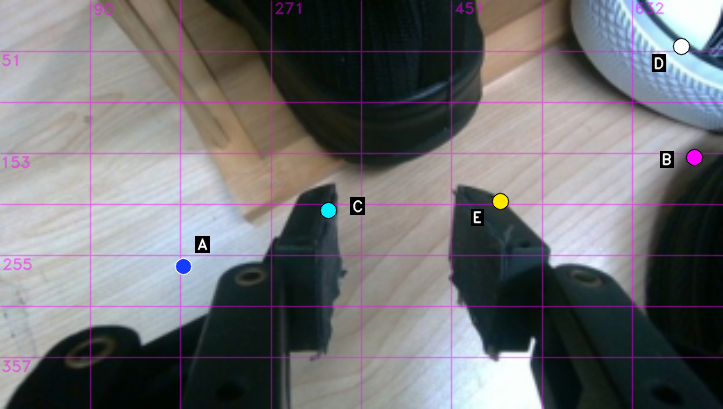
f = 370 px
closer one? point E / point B point E
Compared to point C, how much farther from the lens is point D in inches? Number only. 2.7
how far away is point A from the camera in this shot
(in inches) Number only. 6.7
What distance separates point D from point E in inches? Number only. 5.7
